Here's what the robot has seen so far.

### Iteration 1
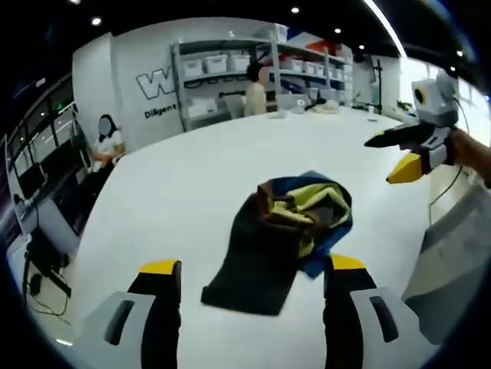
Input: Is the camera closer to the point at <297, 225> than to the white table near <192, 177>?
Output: Yep
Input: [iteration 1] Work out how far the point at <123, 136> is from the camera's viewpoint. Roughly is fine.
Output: 1.88 m
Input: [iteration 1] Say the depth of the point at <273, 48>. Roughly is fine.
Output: 1.91 m

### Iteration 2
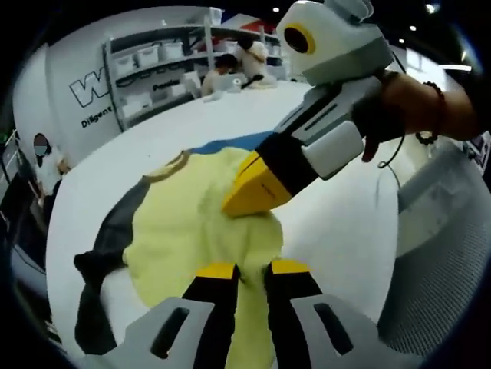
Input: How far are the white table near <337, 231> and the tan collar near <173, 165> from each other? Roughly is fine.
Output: 0.35 m
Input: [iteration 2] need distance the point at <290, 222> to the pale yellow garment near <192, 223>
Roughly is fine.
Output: 0.14 m
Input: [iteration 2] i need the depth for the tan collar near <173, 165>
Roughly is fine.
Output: 0.34 m

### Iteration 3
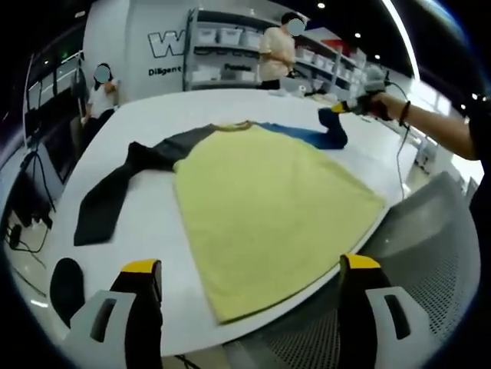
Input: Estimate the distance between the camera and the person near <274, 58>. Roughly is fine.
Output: 1.31 m

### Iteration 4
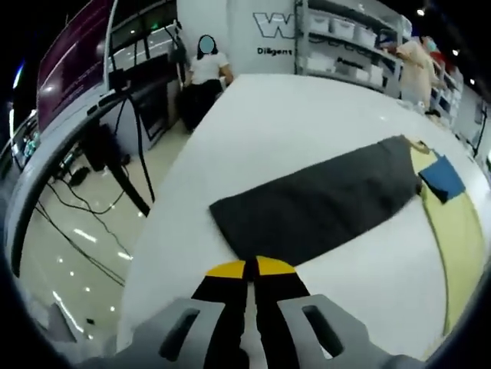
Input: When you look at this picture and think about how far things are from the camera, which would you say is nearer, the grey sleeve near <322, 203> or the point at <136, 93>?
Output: The grey sleeve near <322, 203>
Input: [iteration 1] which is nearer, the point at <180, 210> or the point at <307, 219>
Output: The point at <307, 219>
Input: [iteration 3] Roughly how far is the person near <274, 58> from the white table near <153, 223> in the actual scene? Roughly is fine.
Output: 1.80 m

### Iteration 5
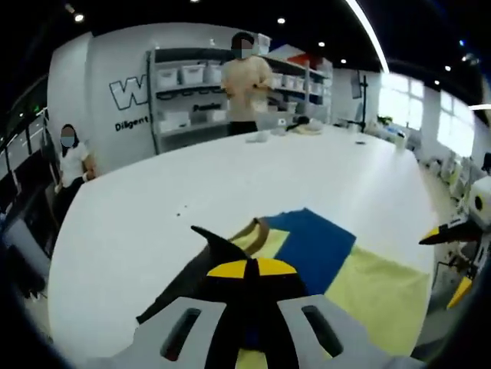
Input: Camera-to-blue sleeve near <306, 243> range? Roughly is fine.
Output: 0.28 m

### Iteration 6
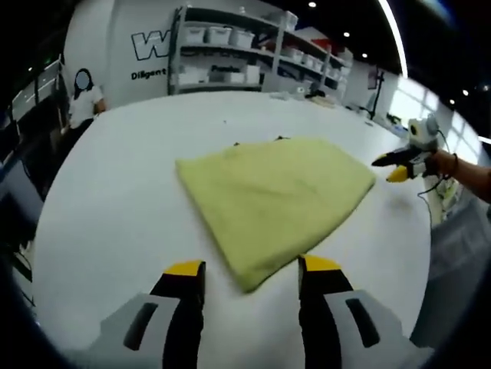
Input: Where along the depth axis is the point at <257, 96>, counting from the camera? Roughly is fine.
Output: 0.88 m
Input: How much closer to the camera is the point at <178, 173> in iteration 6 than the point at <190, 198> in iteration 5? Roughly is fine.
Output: 0.21 m
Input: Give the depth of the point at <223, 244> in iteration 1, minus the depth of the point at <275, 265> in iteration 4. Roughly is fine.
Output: 0.15 m
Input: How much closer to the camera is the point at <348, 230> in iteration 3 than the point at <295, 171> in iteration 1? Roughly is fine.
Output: 0.20 m
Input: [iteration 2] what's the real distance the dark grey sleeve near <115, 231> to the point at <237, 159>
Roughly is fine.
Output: 0.28 m
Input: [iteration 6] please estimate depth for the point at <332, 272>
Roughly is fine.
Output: 0.08 m
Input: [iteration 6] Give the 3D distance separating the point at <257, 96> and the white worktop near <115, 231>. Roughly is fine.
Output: 0.97 m
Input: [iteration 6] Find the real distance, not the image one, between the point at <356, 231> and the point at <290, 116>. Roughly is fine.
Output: 0.50 m
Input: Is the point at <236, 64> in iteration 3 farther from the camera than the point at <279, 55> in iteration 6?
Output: Yep
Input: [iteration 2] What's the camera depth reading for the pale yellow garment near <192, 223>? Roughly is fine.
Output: 0.22 m
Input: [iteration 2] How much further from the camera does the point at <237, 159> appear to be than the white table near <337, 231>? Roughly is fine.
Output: 0.13 m
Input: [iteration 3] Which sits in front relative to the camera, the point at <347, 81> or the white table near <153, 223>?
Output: The white table near <153, 223>
